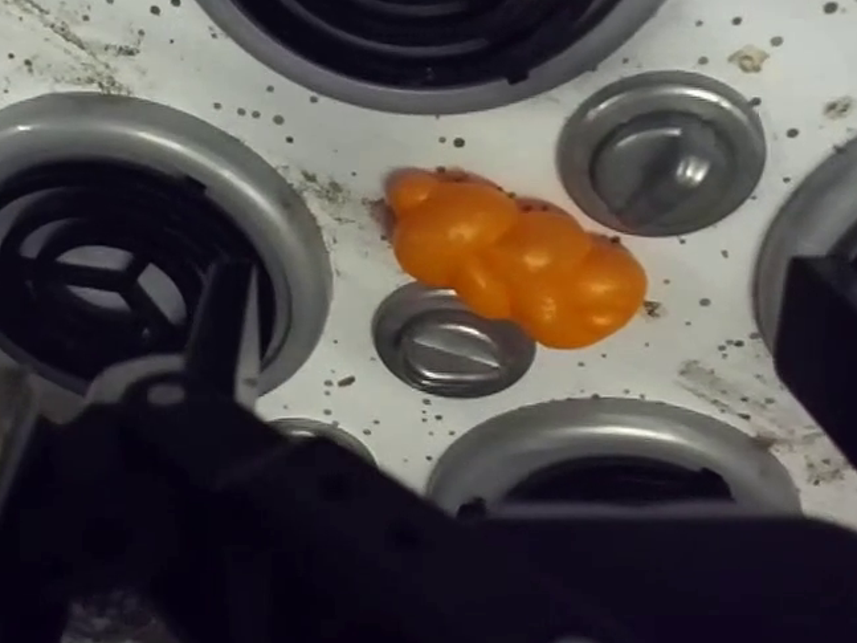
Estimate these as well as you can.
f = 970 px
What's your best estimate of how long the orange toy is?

7.8 cm

